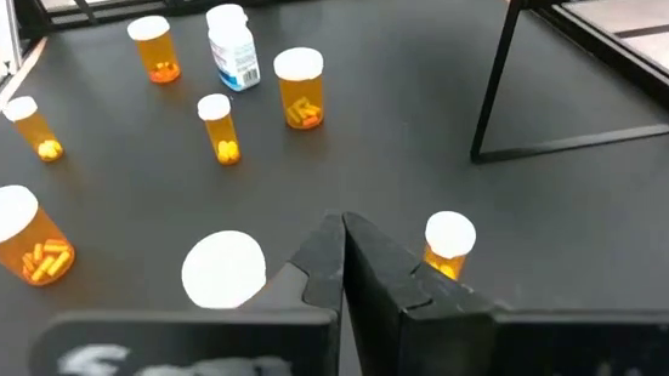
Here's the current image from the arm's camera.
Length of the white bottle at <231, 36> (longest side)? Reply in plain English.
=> The object referred to as the white bottle at <231, 36> is roughly 94 mm long.
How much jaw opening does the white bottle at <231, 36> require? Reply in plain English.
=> Edge to edge, the white bottle at <231, 36> spans 45 mm.
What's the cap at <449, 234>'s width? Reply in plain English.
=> To grasp the cap at <449, 234>, the gripper must open about 28 mm.
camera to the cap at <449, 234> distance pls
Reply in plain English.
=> The camera sees the cap at <449, 234> at a depth of 224 mm.
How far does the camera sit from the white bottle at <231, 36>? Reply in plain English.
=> In camera coordinates, the white bottle at <231, 36> has a depth of 417 mm.
